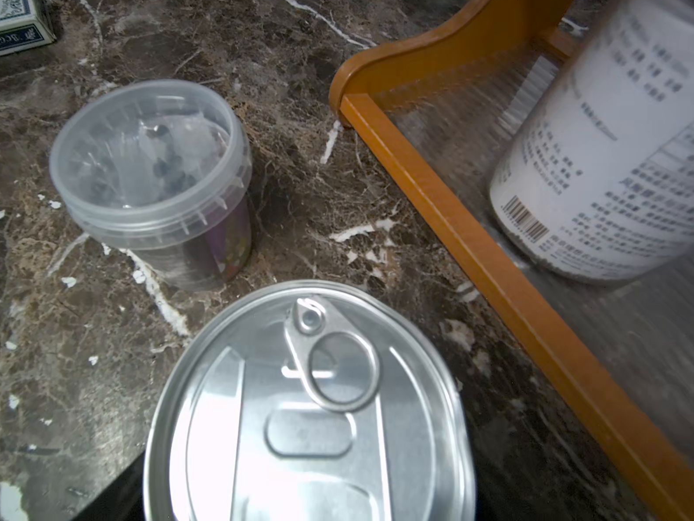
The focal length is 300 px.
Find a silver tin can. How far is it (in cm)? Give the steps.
Location: (309, 415)
Opposite edges: (160, 400), (459, 400)
Size in the image = 459 - 160 = 299 px
Real size: about 7.3 cm
Distance from the camera = focal length * real size / size in the image = 300 * 7.3 / 299 = 7.3 cm
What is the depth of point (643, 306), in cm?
14.8
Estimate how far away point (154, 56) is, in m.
0.246
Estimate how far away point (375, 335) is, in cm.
8.0
